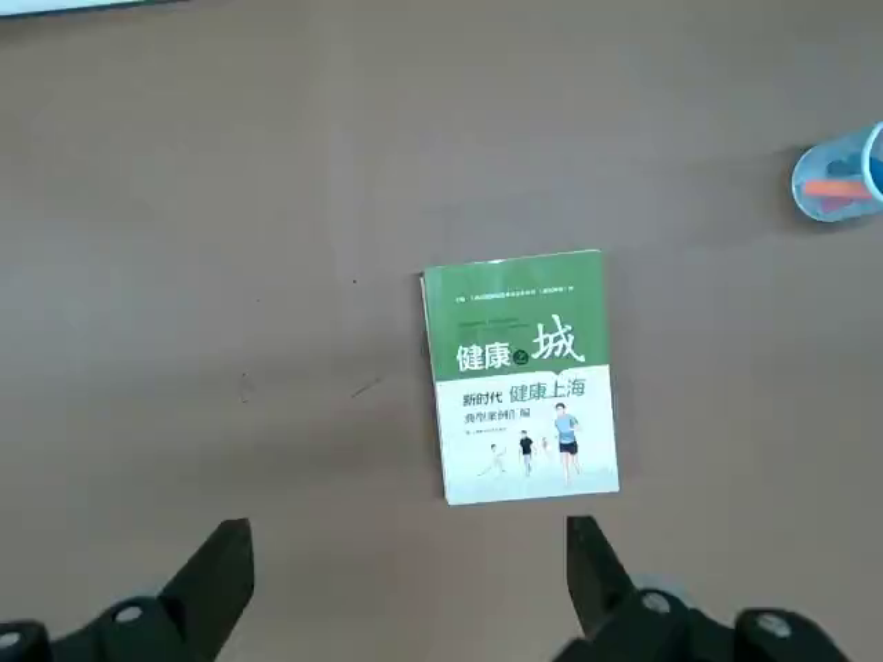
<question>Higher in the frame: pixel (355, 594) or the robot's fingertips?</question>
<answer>the robot's fingertips</answer>
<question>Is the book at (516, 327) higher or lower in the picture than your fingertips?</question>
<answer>higher</answer>
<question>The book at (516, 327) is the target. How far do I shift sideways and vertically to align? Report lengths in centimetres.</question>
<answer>right by 7.9 centimeters, up by 1.7 centimeters</answer>
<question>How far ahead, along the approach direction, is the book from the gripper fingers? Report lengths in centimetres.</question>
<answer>37.2 centimeters</answer>
